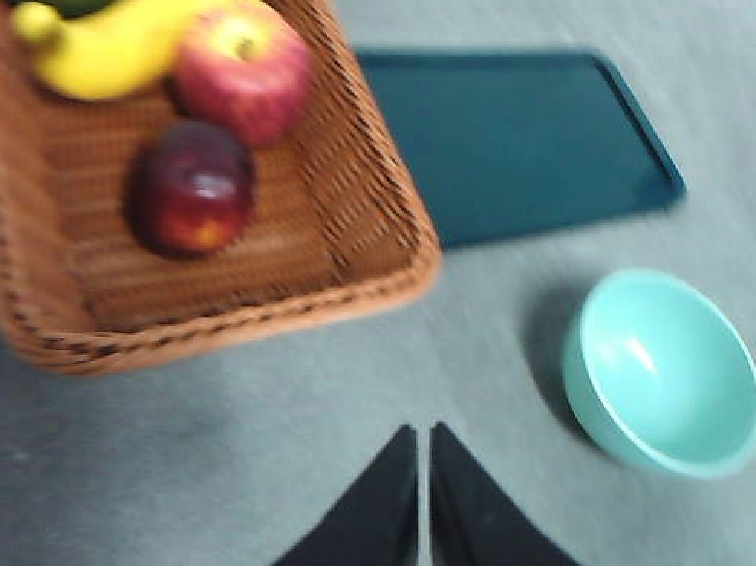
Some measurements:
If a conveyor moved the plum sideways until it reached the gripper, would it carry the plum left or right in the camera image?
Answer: Right.
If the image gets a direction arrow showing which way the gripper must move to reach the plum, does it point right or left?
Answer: Left.
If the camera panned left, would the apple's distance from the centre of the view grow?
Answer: No.
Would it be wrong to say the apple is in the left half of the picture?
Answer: No.
